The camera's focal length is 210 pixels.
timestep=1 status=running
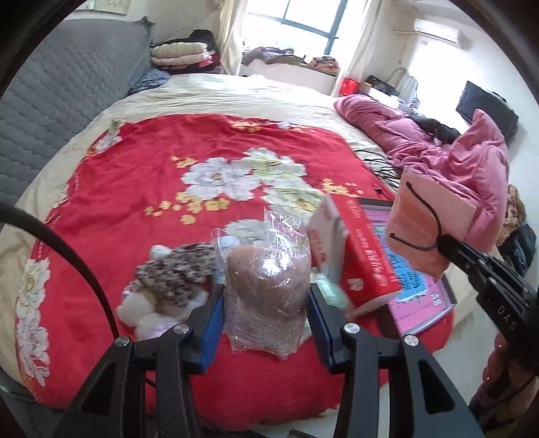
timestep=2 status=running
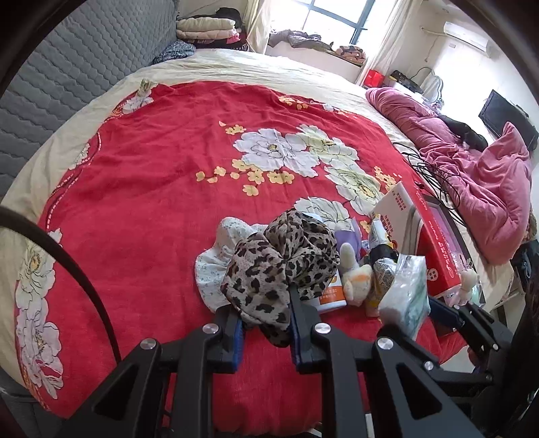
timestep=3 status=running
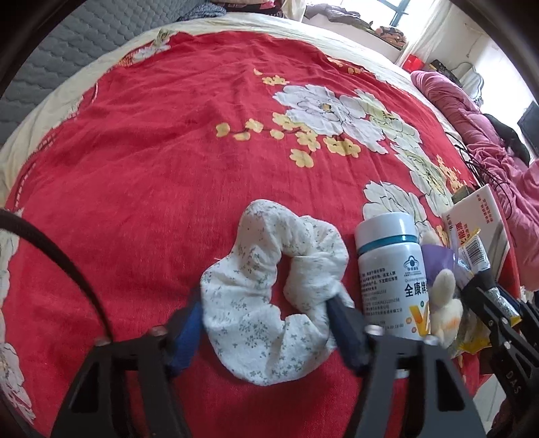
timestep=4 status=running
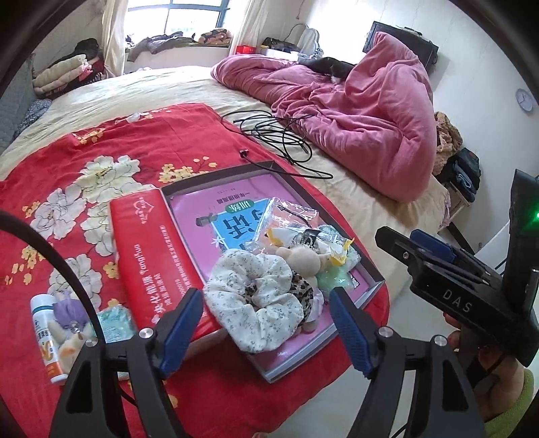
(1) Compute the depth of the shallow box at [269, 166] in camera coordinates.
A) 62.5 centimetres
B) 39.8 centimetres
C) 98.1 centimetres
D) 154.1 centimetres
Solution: B) 39.8 centimetres
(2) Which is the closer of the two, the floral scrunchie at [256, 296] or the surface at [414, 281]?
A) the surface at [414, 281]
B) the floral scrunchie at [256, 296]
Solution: A) the surface at [414, 281]
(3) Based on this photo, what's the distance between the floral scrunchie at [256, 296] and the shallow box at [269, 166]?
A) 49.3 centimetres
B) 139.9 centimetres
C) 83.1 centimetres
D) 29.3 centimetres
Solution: D) 29.3 centimetres
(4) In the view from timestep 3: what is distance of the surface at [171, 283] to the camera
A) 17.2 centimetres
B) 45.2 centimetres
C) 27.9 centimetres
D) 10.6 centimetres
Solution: D) 10.6 centimetres
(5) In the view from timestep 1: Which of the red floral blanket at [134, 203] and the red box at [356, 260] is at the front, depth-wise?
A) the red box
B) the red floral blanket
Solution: A) the red box
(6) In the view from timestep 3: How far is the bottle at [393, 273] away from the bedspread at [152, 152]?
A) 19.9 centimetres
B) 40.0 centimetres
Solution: A) 19.9 centimetres
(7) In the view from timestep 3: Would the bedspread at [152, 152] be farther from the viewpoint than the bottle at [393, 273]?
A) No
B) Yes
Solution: B) Yes
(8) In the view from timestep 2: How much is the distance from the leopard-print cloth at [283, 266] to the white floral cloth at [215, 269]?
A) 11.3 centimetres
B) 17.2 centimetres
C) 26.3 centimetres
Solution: A) 11.3 centimetres
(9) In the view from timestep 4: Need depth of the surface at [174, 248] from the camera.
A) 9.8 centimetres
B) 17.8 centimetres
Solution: B) 17.8 centimetres
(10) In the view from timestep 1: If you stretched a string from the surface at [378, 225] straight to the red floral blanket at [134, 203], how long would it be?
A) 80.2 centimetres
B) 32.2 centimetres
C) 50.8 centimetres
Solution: C) 50.8 centimetres
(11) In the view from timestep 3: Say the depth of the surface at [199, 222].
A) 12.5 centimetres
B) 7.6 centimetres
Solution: A) 12.5 centimetres
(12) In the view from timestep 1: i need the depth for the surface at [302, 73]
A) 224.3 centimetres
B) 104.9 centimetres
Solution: A) 224.3 centimetres
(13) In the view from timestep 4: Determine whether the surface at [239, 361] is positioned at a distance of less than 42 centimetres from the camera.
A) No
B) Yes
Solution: B) Yes
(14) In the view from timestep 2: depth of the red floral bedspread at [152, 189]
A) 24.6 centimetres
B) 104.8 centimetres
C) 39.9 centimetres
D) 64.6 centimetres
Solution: A) 24.6 centimetres
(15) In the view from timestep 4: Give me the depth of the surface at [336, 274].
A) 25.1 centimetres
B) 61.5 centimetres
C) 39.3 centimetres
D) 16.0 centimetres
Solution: A) 25.1 centimetres
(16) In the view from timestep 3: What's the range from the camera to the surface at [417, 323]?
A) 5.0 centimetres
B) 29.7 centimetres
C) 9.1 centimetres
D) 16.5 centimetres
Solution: C) 9.1 centimetres
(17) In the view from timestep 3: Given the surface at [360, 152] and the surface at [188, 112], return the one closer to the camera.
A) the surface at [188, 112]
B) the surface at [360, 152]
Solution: A) the surface at [188, 112]
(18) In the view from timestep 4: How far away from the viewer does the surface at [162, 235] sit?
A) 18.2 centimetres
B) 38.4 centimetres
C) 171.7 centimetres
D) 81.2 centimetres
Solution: A) 18.2 centimetres
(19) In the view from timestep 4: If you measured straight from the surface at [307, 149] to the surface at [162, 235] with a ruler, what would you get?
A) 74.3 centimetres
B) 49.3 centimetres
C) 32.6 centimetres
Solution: B) 49.3 centimetres
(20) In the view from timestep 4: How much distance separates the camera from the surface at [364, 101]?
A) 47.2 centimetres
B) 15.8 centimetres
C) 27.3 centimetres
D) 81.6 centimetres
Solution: A) 47.2 centimetres
